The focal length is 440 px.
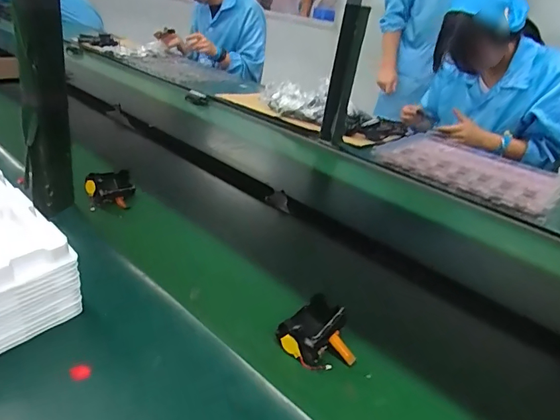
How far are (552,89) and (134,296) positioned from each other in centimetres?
116.7

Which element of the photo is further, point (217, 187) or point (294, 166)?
point (294, 166)

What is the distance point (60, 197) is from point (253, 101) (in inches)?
32.63

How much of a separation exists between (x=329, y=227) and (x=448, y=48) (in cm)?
69.1

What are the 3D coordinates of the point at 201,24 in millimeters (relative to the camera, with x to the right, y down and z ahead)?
(-335, -787, 1836)

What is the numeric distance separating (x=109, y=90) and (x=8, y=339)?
1136mm

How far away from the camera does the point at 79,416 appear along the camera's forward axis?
0.36m

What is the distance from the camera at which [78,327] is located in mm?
443

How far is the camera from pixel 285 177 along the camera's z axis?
3.723 feet

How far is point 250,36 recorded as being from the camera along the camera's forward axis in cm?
179.6

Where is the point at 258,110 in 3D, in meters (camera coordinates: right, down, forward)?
(-0.061, -0.280, 1.237)

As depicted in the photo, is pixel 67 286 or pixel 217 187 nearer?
pixel 67 286

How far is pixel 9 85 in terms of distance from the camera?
1273 mm

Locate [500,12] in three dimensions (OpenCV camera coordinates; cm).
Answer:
(51.3, -46.3, 107.1)

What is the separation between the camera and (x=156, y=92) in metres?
1.57

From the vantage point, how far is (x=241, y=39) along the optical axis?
1.80m

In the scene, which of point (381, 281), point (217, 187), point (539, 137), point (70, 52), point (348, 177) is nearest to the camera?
point (381, 281)

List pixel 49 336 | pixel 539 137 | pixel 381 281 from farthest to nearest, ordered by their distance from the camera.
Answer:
pixel 539 137
pixel 381 281
pixel 49 336

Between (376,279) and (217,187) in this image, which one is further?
(217,187)

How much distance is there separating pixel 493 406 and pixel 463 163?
0.62 metres

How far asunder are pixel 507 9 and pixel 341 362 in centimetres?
101.2

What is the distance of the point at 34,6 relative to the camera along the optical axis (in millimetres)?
542

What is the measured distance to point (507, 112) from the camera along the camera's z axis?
49.51 inches
